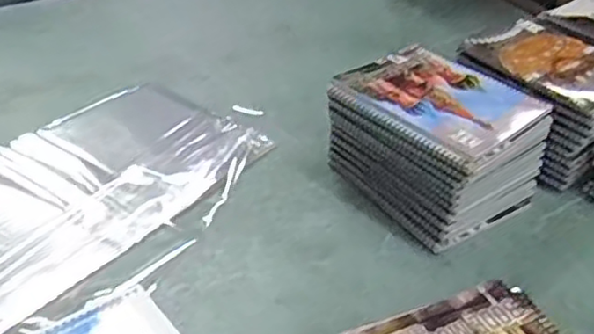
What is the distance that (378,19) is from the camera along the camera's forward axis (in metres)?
1.288

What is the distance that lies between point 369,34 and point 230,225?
25.27 inches

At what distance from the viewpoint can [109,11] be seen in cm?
119.3

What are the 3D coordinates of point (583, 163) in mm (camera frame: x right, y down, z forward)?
(338, -4, 758)

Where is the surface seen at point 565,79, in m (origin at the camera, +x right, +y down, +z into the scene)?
(0.318, -0.105, 0.769)

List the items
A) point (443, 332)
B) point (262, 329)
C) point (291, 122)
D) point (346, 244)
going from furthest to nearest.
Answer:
1. point (291, 122)
2. point (346, 244)
3. point (262, 329)
4. point (443, 332)

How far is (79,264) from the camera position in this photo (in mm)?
691

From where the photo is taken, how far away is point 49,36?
43.44 inches

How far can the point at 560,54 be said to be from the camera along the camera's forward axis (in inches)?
32.21

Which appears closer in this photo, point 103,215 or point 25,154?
point 103,215

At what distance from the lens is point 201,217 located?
0.739 meters

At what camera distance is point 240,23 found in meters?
1.176

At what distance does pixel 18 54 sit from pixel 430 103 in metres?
0.642

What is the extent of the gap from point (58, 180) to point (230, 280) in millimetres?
253

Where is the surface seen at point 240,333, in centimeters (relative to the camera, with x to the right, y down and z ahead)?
(-5.0, 15.1, 61.2)

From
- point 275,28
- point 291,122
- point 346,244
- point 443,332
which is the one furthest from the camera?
point 275,28

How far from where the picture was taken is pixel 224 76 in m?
0.995

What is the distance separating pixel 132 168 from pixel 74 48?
0.374m

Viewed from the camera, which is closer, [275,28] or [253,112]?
[253,112]

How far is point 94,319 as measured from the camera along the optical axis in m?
0.540

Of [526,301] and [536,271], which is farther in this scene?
[536,271]

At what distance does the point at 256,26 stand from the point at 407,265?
62.3 centimetres

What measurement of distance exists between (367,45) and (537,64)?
1.555ft
